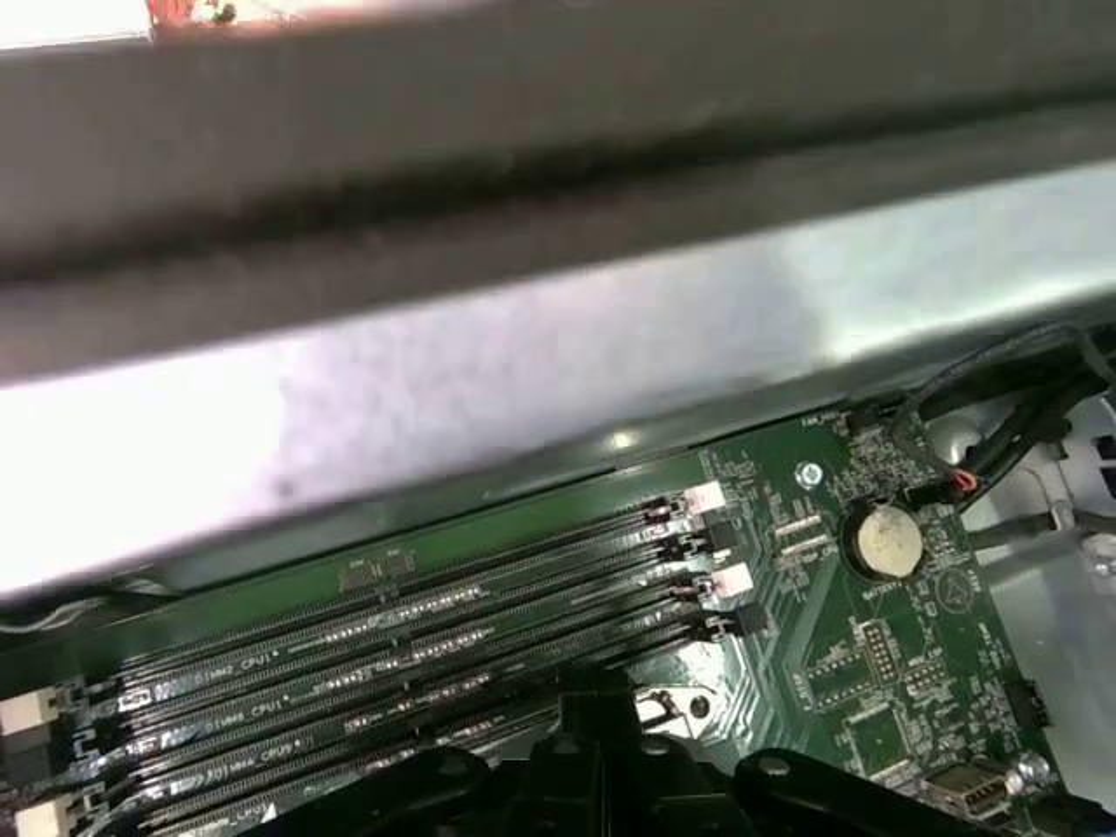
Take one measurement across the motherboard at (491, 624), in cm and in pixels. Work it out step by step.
Real size ≈ 23.3 cm
Edge pixels: (96, 626), (999, 622)
Size in pixels = sqrt((999 - 96)^2 + (626 - 622)^2) = 903 px
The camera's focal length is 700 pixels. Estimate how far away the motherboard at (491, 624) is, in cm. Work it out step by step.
Depth = focal length * real size / size in pixels = 700 * 23.3 / 903 = 18.1 cm
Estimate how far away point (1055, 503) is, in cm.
22.4
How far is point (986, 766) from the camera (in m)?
0.182
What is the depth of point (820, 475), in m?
0.194
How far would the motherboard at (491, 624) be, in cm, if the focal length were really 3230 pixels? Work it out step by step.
Depth = focal length * real size / size in pixels = 3230 * 23.3 / 903 = 83.3 cm
